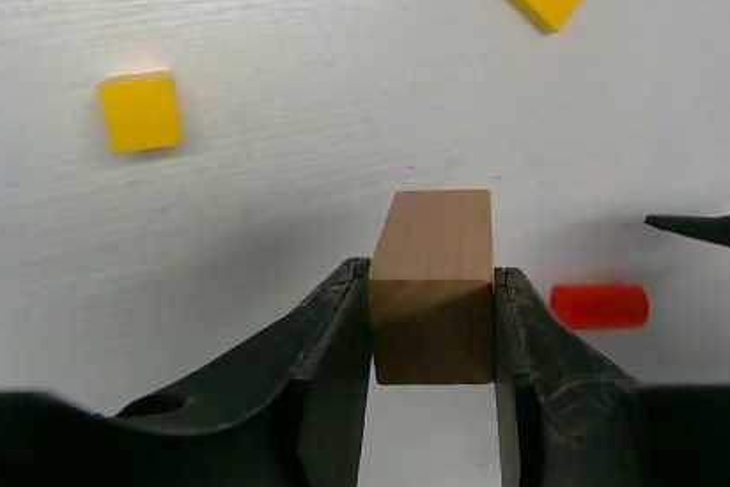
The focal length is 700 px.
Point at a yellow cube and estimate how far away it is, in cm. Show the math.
Position in the image: (140, 101)
Endpoints: (133, 74), (146, 149)
Span in pixels = sqrt((146 - 133)^2 + (149 - 74)^2) = 76 px
Real span: about 2.6 cm
Distance from the camera = focal length * real span / span in pixels = 700 * 2.6 / 76 = 23.9 cm
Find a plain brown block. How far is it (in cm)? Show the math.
Position in the image: (431, 266)
Endpoints: (369, 286), (491, 286)
Span in pixels = 491 - 369 = 122 px
Real span: about 2.3 cm
Distance from the camera = focal length * real span / span in pixels = 700 * 2.3 / 122 = 13.2 cm
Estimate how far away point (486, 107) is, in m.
0.35
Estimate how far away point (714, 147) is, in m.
0.41
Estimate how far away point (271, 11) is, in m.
0.30
